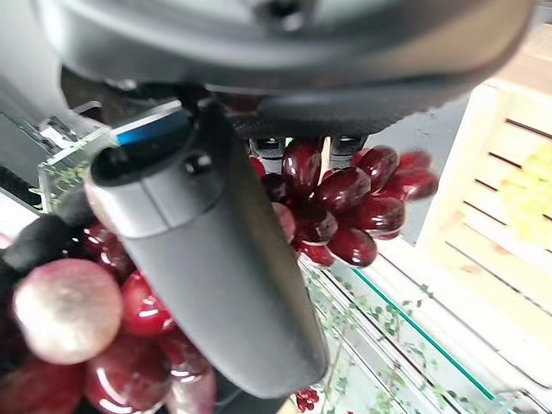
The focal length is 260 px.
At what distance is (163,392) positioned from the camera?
0.290 feet

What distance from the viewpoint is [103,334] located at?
0.081 metres

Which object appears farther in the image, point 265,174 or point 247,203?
point 265,174

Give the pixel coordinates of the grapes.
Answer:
(345, 207)

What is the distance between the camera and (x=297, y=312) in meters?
0.068

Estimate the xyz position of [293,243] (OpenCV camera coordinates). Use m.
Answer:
(0.008, 0.012, 0.103)

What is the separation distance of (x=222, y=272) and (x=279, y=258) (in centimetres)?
1.5

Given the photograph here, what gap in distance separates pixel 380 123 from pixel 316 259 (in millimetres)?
59

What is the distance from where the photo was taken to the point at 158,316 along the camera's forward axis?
8.4 centimetres

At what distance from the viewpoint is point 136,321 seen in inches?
3.32

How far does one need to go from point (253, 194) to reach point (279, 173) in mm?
60

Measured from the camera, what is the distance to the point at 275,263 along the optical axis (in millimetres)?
62

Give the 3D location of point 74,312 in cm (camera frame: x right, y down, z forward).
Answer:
(-6.0, 3.0, 7.7)

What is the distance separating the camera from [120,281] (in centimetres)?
8.9

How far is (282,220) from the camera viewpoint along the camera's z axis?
0.098 meters

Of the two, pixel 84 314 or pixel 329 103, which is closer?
pixel 329 103
